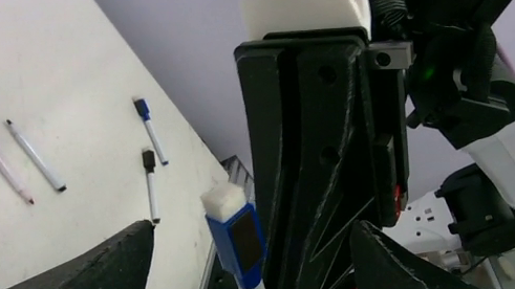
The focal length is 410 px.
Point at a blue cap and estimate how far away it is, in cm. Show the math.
Position in the image: (237, 237)
Endpoints: (219, 255), (265, 241)
Size in pixels = √((265 - 219)² + (255 - 241)²) = 48 px
Real size ≈ 1.7 cm
Depth = focal length · real size / size in pixels = 410 · 1.7 / 48 = 14.5 cm
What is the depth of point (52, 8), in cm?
52.5
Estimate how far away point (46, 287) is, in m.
0.085
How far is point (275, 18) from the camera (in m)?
0.182
